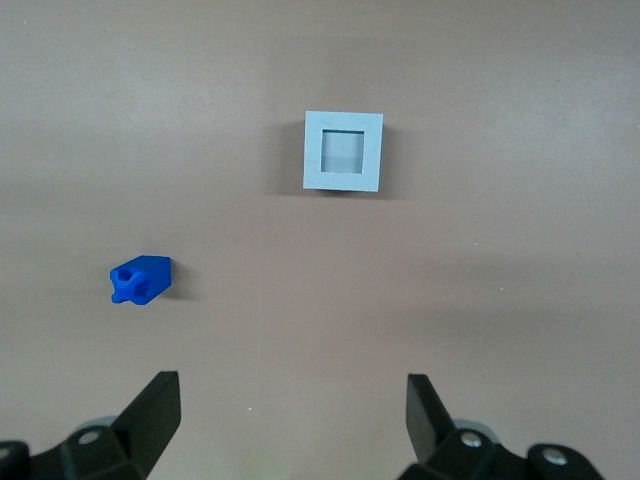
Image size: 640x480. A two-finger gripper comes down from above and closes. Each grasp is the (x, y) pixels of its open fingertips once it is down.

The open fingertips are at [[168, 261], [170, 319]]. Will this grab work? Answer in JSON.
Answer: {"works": false, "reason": "misses"}

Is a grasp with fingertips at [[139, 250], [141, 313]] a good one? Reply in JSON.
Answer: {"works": true}

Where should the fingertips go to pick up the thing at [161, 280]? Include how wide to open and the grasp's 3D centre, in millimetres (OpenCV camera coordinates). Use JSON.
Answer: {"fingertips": [[115, 260], [157, 304]], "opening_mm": 80, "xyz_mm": [-251, 56, 511]}

